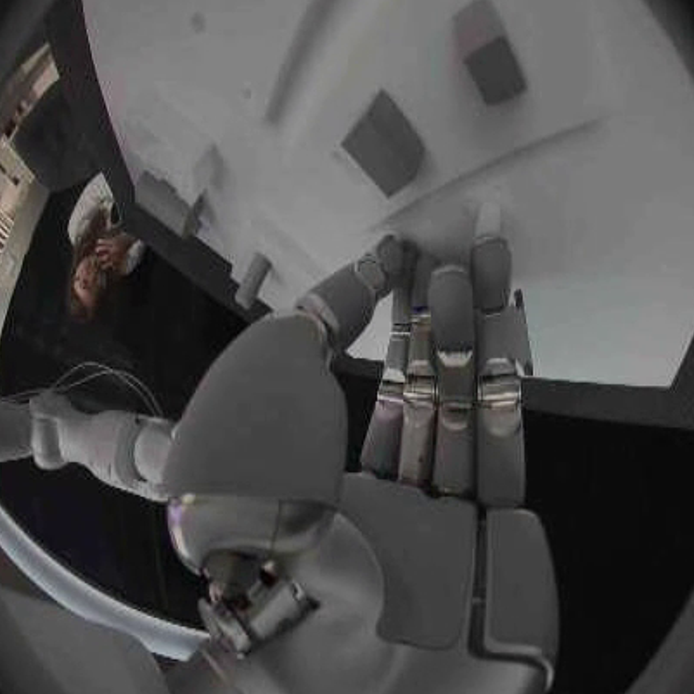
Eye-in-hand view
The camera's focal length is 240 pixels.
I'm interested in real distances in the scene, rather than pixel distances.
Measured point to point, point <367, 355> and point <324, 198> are 0.258 m apart.
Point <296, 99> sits 0.072 m from the camera.
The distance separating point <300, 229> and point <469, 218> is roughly 0.107 m.
